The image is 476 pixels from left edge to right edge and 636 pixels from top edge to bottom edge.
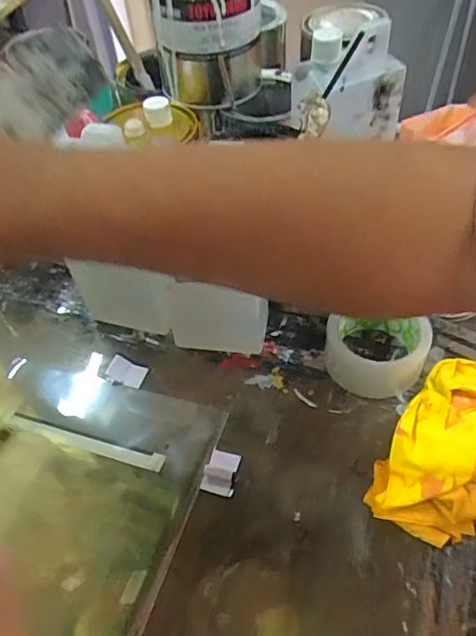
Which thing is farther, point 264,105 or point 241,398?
point 264,105

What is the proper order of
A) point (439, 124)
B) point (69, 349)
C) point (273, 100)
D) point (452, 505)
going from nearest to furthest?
1. point (452, 505)
2. point (69, 349)
3. point (273, 100)
4. point (439, 124)

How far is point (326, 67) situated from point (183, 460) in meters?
0.378

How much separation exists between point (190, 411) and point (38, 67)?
0.325 meters

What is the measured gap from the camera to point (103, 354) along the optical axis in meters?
0.553

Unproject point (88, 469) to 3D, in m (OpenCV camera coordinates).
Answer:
(-0.138, 0.141, 0.480)

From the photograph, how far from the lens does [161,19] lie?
521mm

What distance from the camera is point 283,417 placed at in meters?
0.505

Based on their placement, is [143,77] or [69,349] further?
[143,77]

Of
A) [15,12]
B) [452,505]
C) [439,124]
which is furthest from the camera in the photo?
[15,12]

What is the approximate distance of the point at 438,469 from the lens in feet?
1.355

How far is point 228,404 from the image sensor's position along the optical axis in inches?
20.25

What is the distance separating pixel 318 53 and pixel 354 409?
0.321 meters

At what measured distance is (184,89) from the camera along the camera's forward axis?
0.577 m

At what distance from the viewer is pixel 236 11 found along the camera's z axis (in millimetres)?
505

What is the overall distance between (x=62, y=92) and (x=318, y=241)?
6.19 inches

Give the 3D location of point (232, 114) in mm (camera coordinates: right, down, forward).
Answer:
(-6, -208, 563)

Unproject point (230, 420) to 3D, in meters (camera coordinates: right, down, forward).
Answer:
(-0.007, 0.100, 0.507)

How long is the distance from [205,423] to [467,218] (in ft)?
1.076

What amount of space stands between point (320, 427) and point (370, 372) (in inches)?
2.98

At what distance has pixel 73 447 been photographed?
486mm

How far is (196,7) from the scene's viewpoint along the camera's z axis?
1.629 ft

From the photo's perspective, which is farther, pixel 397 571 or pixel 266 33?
pixel 266 33
